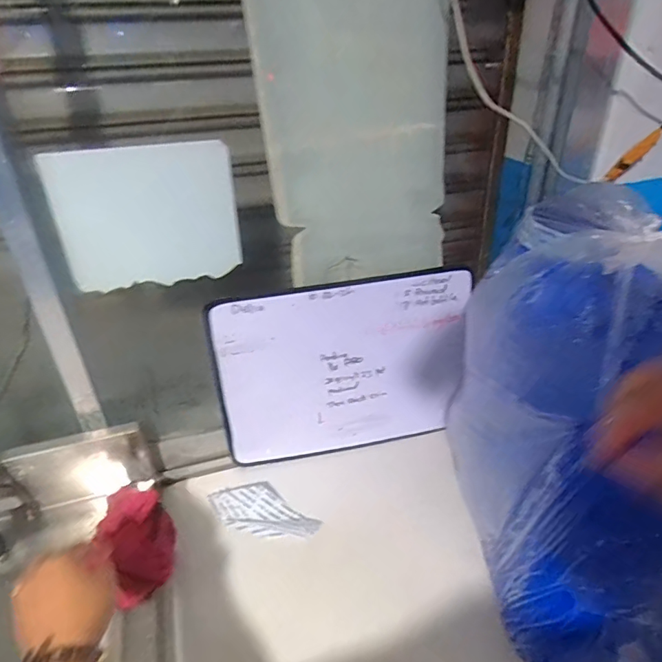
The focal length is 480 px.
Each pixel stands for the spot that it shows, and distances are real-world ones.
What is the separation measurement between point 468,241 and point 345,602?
707mm

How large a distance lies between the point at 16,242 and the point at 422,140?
19.13 inches

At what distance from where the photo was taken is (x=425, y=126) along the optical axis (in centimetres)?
58.5

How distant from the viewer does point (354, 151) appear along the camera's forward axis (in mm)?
603

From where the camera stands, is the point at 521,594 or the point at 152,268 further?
the point at 152,268

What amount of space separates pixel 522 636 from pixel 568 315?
348 millimetres

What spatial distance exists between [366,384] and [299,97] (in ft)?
1.353

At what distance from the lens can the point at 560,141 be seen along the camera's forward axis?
724 mm

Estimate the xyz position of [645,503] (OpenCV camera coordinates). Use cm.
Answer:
(22.8, 12.5, 34.9)

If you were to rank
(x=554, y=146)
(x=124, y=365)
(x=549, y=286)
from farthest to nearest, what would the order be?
(x=554, y=146)
(x=124, y=365)
(x=549, y=286)

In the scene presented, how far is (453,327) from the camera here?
746 millimetres

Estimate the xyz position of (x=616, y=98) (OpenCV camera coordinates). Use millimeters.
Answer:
(375, -306, 633)

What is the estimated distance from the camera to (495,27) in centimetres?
80.9

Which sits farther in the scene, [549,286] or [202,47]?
[202,47]

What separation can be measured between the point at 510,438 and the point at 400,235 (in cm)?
33.4

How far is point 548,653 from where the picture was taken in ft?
1.621

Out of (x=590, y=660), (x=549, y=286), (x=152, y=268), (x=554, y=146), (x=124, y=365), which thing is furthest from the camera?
(x=554, y=146)

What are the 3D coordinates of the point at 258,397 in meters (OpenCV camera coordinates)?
(-0.109, 0.100, 0.724)

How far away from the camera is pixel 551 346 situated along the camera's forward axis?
39.4 cm

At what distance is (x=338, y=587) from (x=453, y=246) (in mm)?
693

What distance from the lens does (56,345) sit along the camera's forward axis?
0.612 metres

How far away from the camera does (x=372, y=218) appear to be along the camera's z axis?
65.6 centimetres
